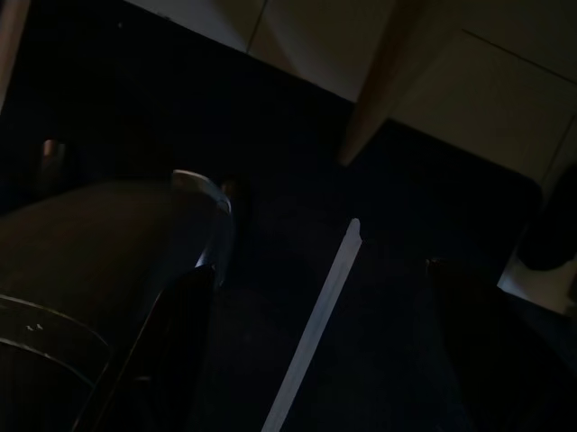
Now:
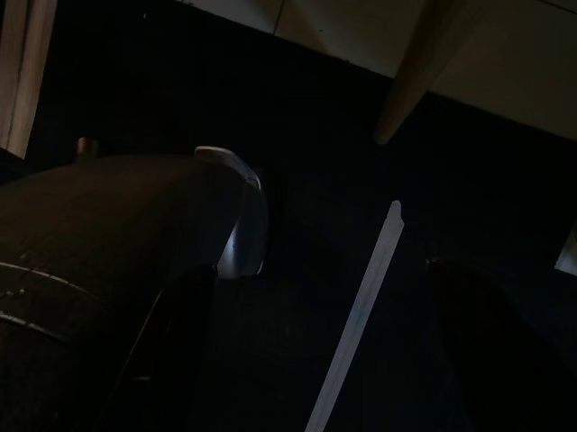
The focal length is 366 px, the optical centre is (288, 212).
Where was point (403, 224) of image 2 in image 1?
[361, 241]
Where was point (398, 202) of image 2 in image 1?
[357, 220]
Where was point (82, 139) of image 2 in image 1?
[48, 142]
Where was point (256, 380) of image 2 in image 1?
[213, 387]
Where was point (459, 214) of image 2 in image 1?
[412, 234]
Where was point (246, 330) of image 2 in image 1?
[206, 338]
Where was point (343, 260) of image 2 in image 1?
[303, 273]
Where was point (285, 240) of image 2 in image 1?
[248, 251]
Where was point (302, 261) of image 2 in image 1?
[263, 272]
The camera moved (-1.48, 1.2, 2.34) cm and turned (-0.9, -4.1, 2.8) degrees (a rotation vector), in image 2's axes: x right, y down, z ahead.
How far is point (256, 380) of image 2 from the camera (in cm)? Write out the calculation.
In image 1: (213, 387)
Lens distortion: small
Without the rotation = (213, 387) rotated by (0.9, 4.1, -2.8) degrees = (249, 381)
Disparity in x = 249 − 256 = -7 px, too small to triangulate
Depth ≈ 59.3 cm
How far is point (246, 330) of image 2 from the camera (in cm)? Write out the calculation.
In image 1: (206, 338)
Lens distortion: small
Without the rotation = (206, 338) rotated by (0.9, 4.1, -2.8) degrees = (239, 333)
Disparity in x = 239 − 246 = -7 px, too small to triangulate
Depth ≈ 58.4 cm
